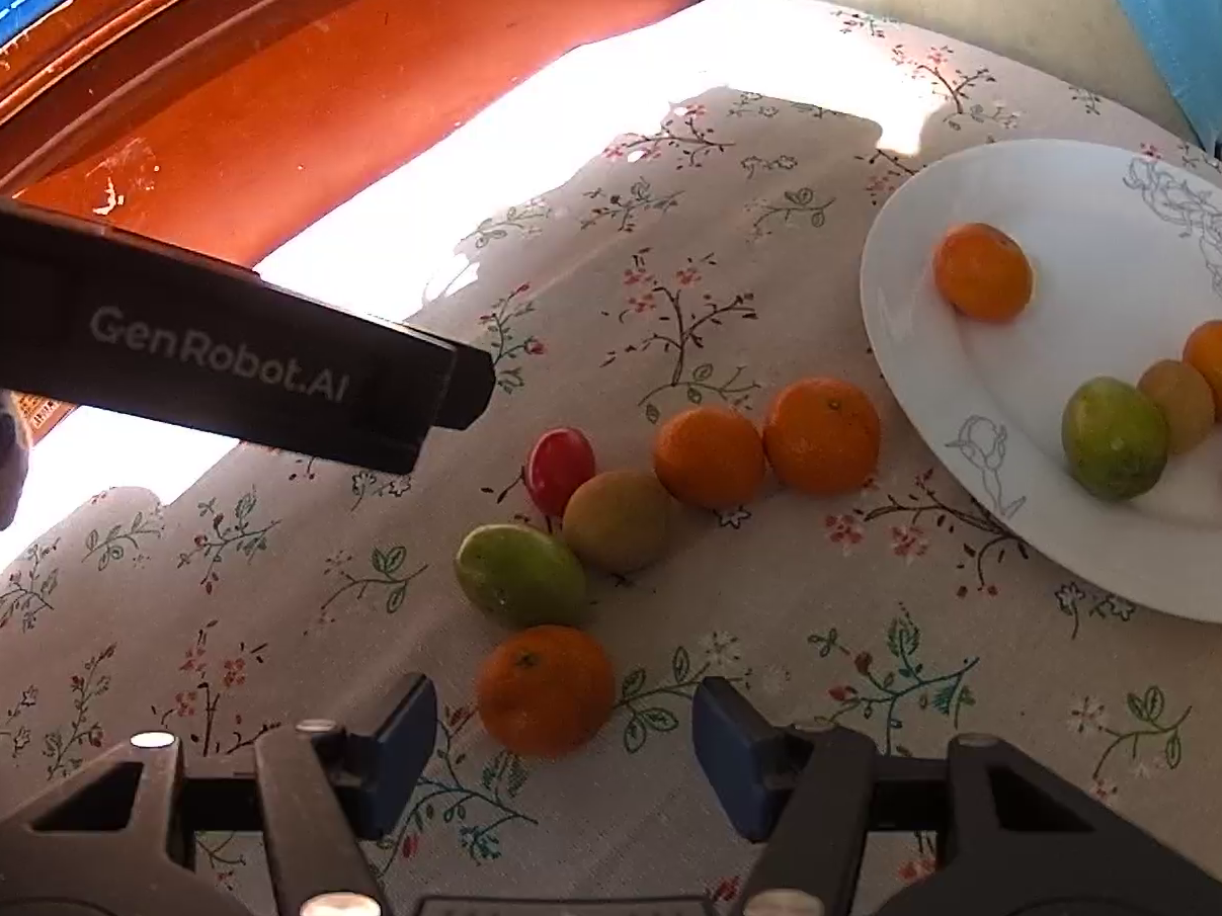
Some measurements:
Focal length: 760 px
Operator: In this gripper camera view, is the orange at <546, 690> too wide to fit between fingers that open to 1.7 centimeters?
[A] Yes [B] No
Robot: A
Operator: In the picture, would the white plate at <1141, 252> be moved right or left to get to the orange at <546, 690>?
[A] right [B] left
Robot: B
Operator: In the image, going from the white plate at <1141, 252> to the orange at <546, 690>, is the direction up or down?
[A] up [B] down
Robot: B
